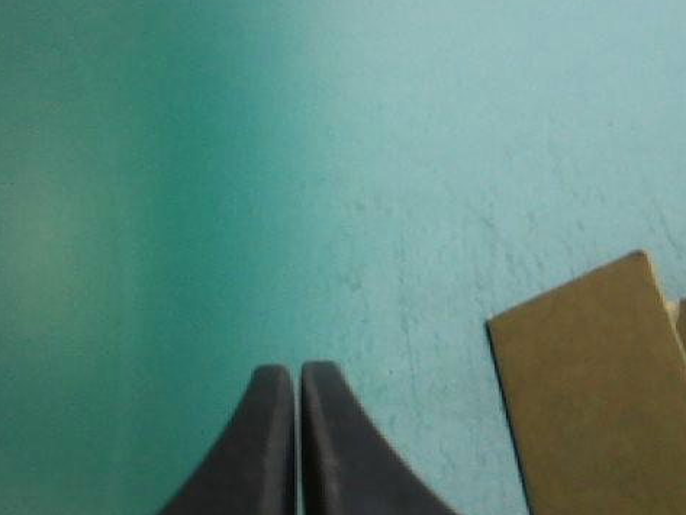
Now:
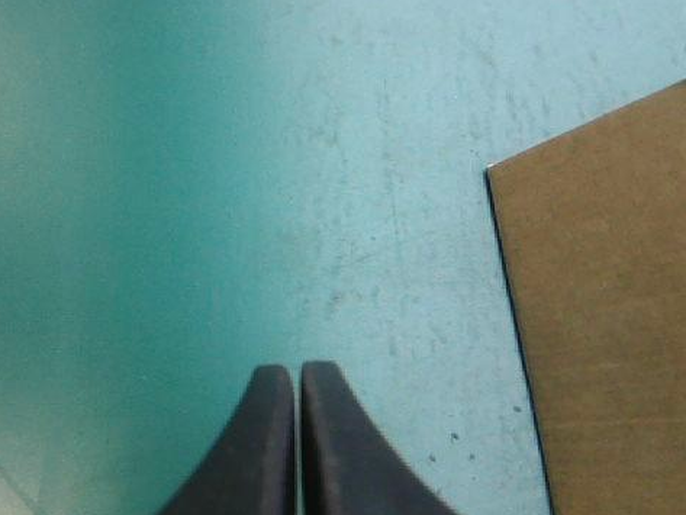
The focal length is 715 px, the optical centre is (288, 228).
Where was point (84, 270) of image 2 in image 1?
[141, 393]
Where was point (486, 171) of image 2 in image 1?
[487, 321]
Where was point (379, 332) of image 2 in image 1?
hidden
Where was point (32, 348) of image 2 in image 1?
[92, 461]
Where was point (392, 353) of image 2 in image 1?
hidden
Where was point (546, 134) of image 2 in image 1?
[541, 287]
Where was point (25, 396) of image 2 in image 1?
[82, 504]
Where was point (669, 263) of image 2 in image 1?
[637, 402]
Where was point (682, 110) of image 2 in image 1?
[635, 276]
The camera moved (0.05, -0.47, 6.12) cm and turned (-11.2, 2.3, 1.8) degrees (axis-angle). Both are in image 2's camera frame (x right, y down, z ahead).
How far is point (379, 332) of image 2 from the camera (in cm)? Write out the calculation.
Match in image 1: hidden, so can't triangulate
Depth by eye ≈ 32.2 cm
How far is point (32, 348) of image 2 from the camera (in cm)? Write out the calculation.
Match in image 1: (92, 461)
Lens distortion: small
Corrected for the turn = (92, 461) rotated by (11.2, -2.3, -1.8) degrees = (75, 322)
Parallax in x = 75 - 32 = 43 px
Pixels from centre = 75 - 288 = -213 px
Depth = (focal length × move right - pixels from centre × move ahead) / parallax = (715 × 0.05 - (-213) × 6.12) / 43 = (35.75 - (-1303.56)) / 43 = 1339.31 / 43 = 31.1 cm
